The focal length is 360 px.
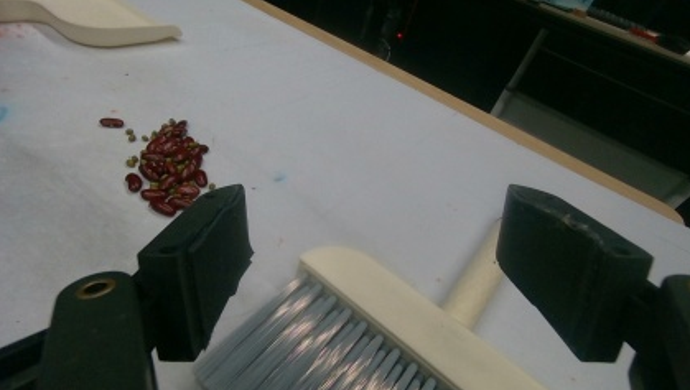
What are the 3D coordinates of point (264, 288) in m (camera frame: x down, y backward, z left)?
(0.050, -0.190, 0.043)

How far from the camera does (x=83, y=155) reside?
229 mm

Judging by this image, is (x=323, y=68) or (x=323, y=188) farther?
(x=323, y=68)

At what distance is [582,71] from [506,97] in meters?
0.29

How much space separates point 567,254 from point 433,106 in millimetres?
382

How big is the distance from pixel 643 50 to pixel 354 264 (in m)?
1.11

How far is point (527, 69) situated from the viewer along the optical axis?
1.51 meters

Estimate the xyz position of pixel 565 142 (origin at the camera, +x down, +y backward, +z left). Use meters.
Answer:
(-0.228, -1.536, -0.953)

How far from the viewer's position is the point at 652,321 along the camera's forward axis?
0.06 meters

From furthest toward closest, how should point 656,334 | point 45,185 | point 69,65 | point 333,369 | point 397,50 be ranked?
point 397,50 → point 69,65 → point 45,185 → point 333,369 → point 656,334

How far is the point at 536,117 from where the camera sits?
1.56 metres

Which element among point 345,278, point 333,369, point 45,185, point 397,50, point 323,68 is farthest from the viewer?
point 397,50

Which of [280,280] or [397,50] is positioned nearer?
[280,280]

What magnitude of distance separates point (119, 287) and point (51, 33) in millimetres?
397

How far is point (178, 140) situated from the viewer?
26.0 centimetres

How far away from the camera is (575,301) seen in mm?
72

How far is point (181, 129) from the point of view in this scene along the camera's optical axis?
271 millimetres

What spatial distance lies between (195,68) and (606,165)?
1676 mm

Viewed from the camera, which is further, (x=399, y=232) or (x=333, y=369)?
(x=399, y=232)

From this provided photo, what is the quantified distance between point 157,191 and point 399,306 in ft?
0.52

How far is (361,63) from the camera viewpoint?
0.48 meters

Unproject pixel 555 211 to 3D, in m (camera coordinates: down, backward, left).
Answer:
(0.004, -0.080, -0.047)

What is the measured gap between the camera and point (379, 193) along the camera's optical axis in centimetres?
27.8
